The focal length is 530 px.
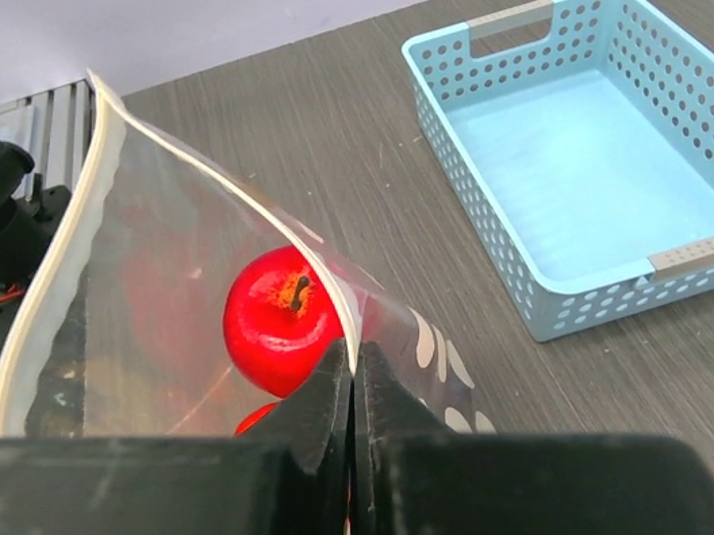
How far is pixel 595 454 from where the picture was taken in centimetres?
3.3

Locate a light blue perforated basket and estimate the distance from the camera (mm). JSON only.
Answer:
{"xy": [611, 133], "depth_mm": 481}

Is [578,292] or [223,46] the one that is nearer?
[578,292]

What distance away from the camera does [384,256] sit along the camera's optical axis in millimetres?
441

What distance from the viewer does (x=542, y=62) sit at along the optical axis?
517 millimetres

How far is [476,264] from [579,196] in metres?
0.110

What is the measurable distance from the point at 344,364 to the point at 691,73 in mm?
437

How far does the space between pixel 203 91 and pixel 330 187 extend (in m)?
0.245

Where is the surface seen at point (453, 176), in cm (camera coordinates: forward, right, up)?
(45.0, 8.1, 7.7)

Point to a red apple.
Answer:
(280, 315)

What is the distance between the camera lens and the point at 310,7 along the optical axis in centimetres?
68.8

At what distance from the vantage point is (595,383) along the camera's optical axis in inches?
13.70

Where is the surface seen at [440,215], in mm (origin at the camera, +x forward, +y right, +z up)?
(458, 71, 44)

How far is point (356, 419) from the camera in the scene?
91mm

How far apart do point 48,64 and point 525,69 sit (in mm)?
564

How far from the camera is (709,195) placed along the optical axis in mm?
422

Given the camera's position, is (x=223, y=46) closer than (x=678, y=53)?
No

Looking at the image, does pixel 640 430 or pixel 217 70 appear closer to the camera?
pixel 640 430

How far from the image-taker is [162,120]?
24.08 inches
